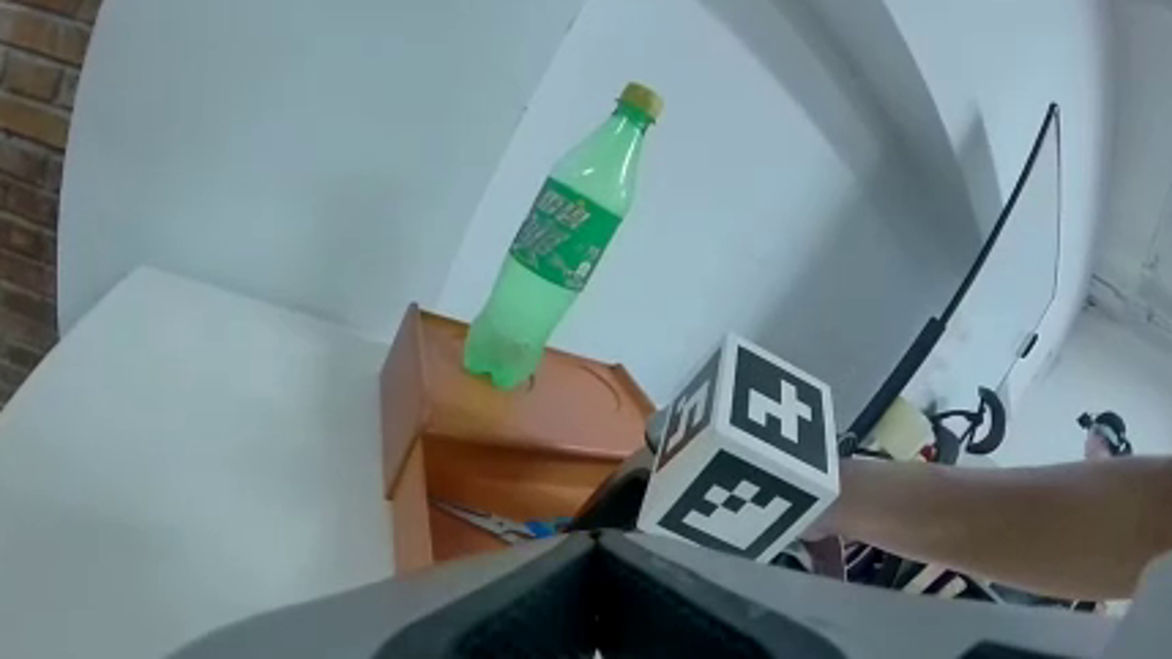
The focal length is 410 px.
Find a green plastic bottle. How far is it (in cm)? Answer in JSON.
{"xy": [583, 203], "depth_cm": 25.8}
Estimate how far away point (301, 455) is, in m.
0.240
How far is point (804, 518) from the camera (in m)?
0.153
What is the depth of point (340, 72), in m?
0.278
